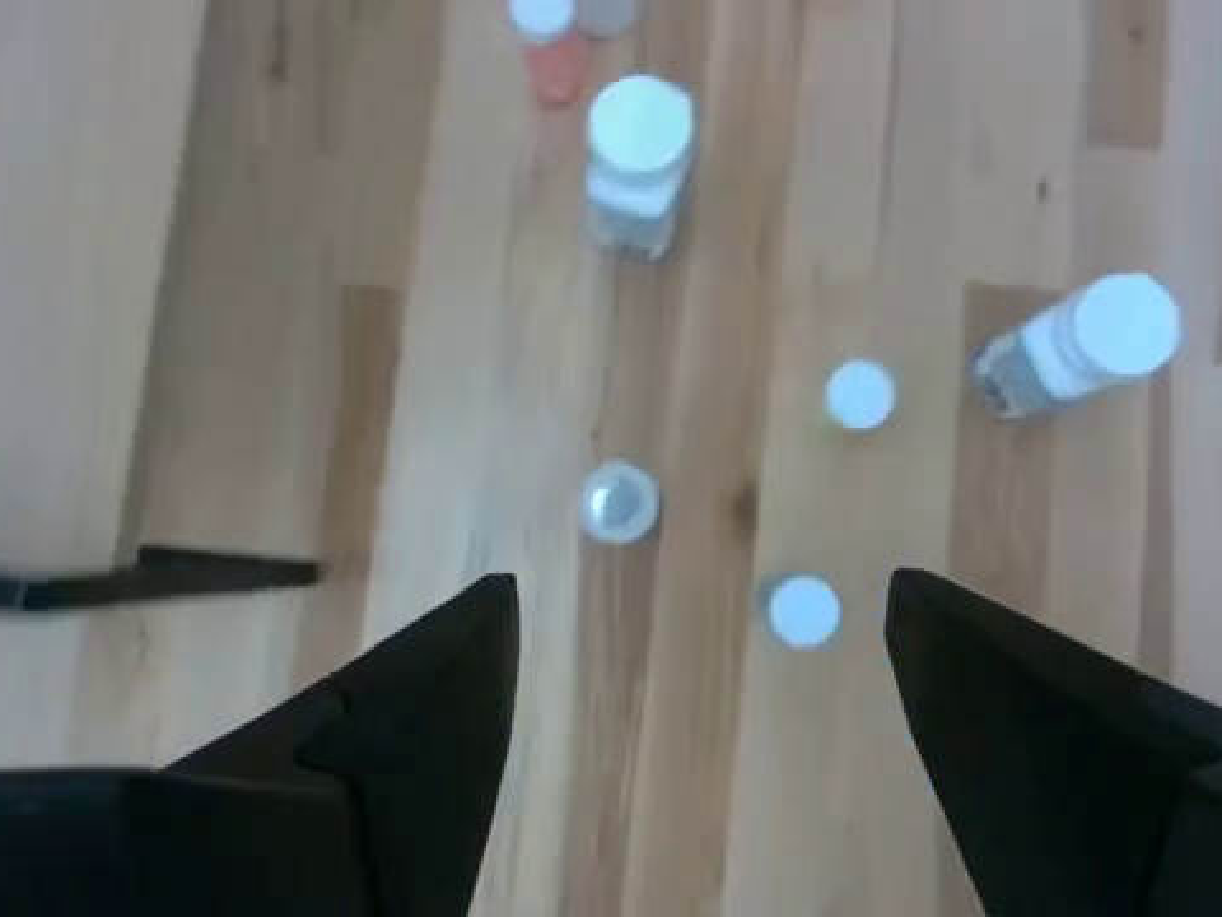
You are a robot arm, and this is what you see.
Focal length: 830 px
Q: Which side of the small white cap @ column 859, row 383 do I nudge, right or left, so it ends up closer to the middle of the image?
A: Right.
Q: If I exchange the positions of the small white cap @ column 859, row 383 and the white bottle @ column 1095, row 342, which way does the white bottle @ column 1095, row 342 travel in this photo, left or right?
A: Left.
